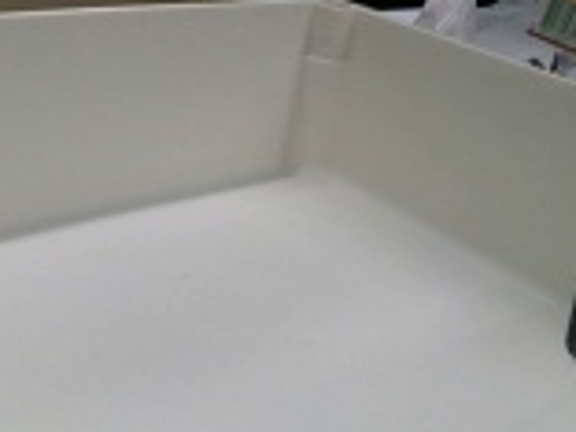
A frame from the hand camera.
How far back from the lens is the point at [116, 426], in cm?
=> roughly 22.3cm
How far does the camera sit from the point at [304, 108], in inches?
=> roughly 15.3in
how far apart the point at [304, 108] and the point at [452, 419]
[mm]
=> roughly 172mm
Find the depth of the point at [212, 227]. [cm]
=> roughly 33.1cm
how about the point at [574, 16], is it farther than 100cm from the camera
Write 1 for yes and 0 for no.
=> 0
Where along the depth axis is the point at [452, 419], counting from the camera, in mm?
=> roughly 264mm
